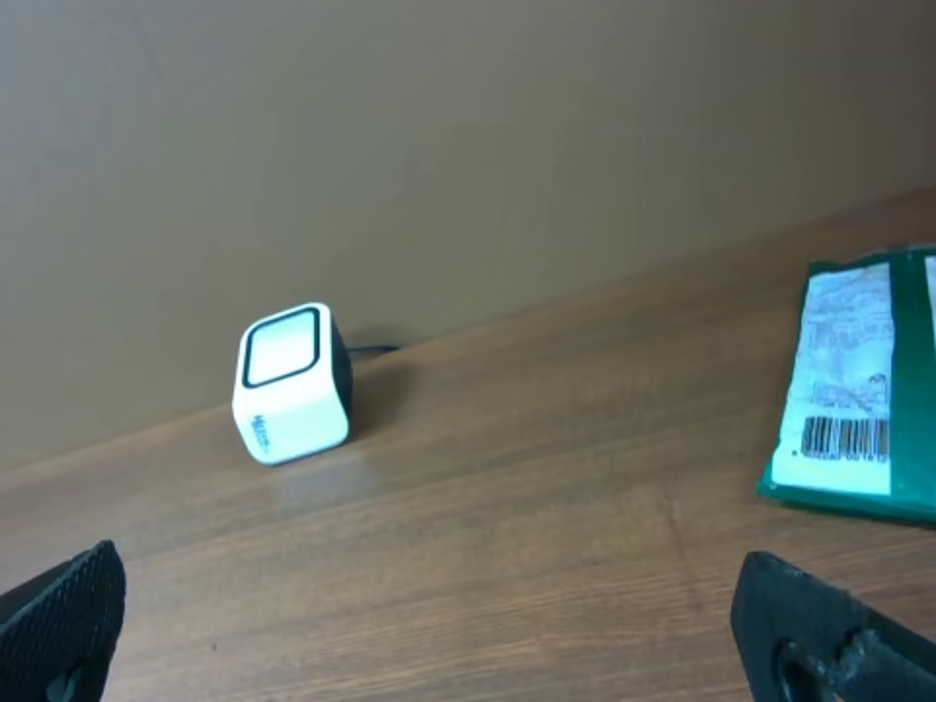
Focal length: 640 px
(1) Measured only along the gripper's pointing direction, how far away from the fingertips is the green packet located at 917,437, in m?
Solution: 0.186
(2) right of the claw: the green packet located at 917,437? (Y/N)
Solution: Y.
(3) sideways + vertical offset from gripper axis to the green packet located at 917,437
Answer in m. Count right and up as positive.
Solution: 0.233, -0.093
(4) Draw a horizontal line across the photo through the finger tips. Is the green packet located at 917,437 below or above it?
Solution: Above.
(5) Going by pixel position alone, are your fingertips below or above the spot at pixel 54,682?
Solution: Above.
